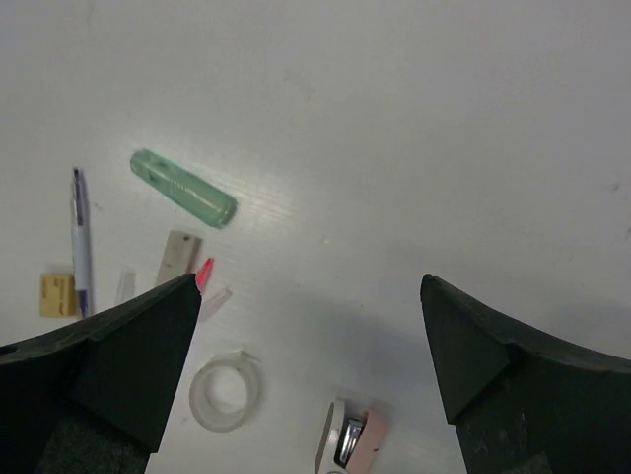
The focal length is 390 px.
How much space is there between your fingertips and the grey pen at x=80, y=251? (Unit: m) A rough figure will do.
0.23 m
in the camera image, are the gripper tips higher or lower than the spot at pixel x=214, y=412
higher
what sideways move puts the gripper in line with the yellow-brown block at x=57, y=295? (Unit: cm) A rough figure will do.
19 cm to the left
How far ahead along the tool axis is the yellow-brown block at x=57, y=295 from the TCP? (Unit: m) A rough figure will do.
0.07 m
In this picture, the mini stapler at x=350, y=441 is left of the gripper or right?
right
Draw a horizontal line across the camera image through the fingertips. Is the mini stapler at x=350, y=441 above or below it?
below
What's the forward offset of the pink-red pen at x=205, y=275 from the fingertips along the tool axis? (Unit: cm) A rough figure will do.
9 cm
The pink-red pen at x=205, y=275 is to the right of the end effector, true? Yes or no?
no
